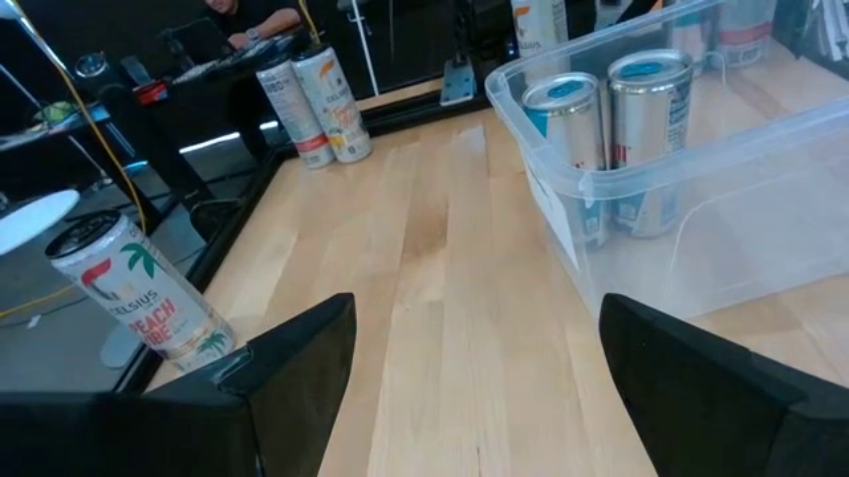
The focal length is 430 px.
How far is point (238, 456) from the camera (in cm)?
5.7
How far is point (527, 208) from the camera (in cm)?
43.2
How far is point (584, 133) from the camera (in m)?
0.283
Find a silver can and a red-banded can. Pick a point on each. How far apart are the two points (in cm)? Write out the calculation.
Silver can: pixel (320, 73), depth ≈ 54.1 cm
Red-banded can: pixel (287, 98), depth ≈ 57.1 cm
Difference across the image ≈ 5.6 cm
Depth difference = 57.1 − 54.1 = 3.0 cm
Straight-line distance = √(difference across the image² + depth difference²) = √(5.6² + 3.0²) = 6.4 cm
